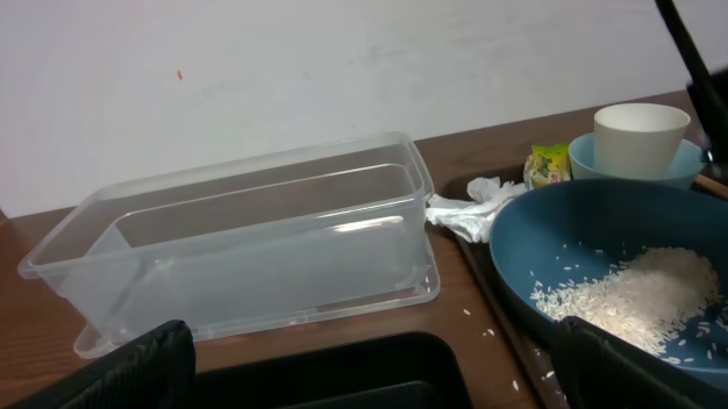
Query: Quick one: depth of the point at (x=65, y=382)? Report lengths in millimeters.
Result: 66 mm, roughly.
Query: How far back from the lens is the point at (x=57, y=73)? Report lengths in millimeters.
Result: 522 mm.
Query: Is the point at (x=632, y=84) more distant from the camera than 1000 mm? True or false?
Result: False.
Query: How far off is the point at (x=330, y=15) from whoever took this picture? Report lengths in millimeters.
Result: Somewhere near 521 mm.
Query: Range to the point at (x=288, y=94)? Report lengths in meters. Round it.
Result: Close to 0.56 m.
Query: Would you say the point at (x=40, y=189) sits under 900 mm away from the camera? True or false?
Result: True.
